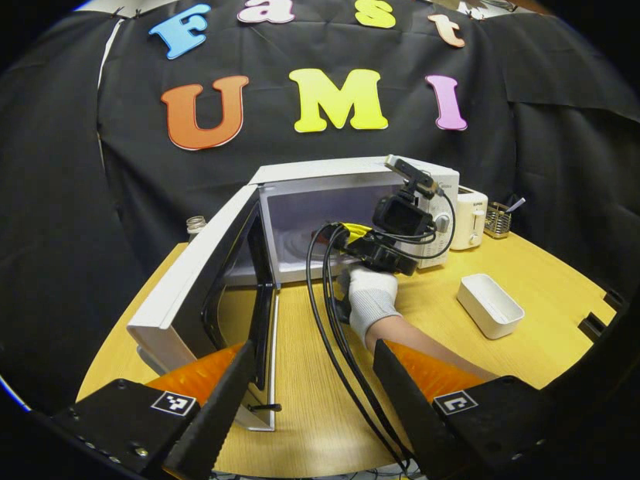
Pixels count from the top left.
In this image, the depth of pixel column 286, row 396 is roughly 25.6 cm.
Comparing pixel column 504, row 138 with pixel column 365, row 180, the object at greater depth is pixel column 504, row 138.
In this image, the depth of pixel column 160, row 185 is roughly 67.2 cm.
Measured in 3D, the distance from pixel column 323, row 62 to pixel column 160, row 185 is 74.4 cm.
